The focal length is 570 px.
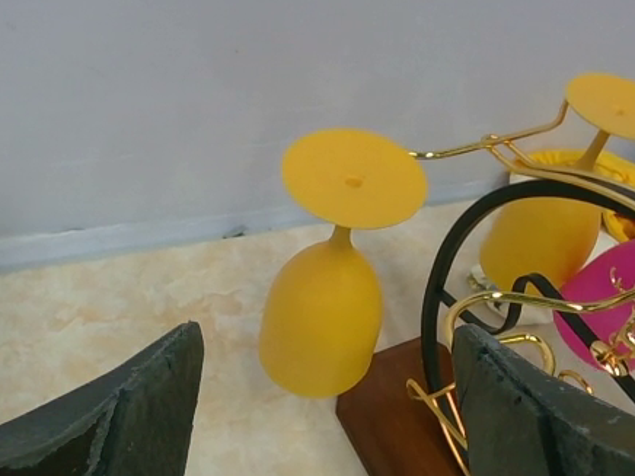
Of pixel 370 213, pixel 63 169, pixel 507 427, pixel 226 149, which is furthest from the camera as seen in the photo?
pixel 226 149

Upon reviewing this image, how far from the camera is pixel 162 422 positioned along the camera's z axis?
11.4cm

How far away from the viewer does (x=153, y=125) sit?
0.50 m

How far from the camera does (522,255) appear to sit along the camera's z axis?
452 mm

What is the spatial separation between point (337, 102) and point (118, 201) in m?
0.23

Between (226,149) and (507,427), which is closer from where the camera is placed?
(507,427)

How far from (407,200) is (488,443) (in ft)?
0.58

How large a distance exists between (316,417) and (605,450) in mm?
422

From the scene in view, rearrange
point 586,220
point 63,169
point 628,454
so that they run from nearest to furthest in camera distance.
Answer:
point 628,454, point 586,220, point 63,169

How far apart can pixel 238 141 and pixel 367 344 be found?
0.867 feet

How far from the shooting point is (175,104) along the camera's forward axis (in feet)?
1.62

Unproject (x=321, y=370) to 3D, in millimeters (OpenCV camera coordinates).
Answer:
(2, 86, 363)

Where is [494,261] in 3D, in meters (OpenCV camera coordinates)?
(0.151, 0.020, 0.484)

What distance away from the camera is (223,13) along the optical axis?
0.45 m

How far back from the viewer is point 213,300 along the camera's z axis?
0.53 m

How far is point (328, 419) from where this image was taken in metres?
0.47

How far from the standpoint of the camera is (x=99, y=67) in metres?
0.45

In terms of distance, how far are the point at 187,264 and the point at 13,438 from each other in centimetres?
48.7

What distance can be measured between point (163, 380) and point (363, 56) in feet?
1.51

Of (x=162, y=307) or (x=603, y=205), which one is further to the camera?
(x=162, y=307)

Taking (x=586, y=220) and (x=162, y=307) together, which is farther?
(x=162, y=307)

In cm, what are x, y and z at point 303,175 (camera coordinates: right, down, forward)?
(-0.7, -3.1, 28.5)

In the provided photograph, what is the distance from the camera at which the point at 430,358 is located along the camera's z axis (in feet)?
1.47
